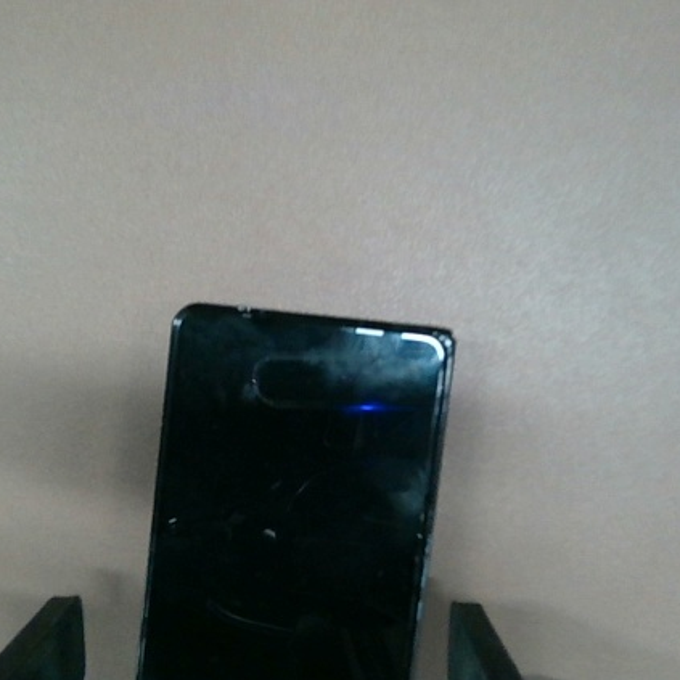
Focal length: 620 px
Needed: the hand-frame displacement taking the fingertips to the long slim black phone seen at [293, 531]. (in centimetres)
0.6 cm to the right, 3.0 cm up, 2.1 cm back.

